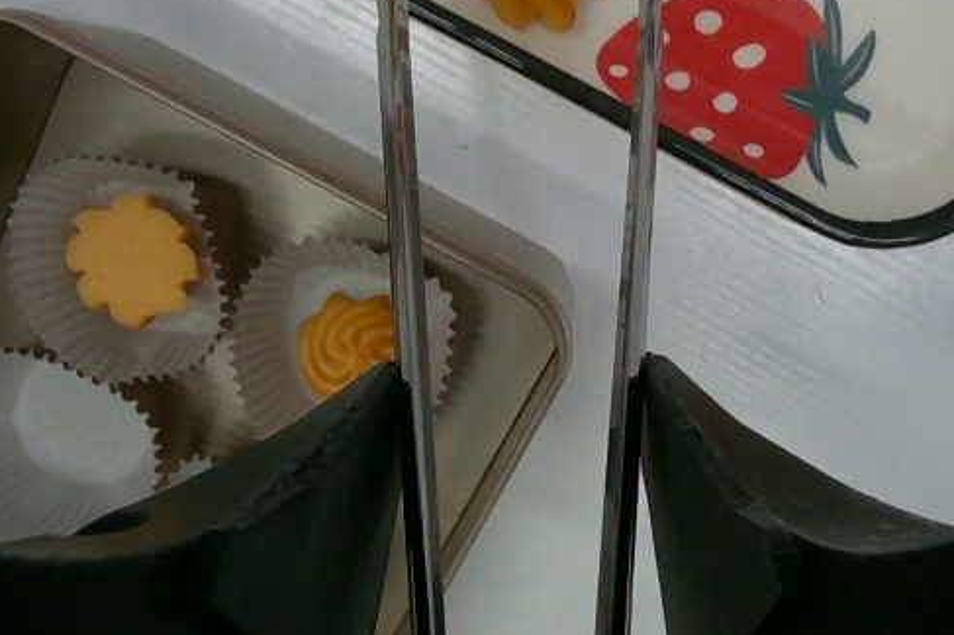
- Which answer, left or right, is the mistaken side of the gripper where the paper cup at [30, 449] sits in the camera view?
- Right.
- Would a rightward sideways sweep of the gripper, in the camera's view, be the direction that could clip the paper cup at [30, 449]?
- No.
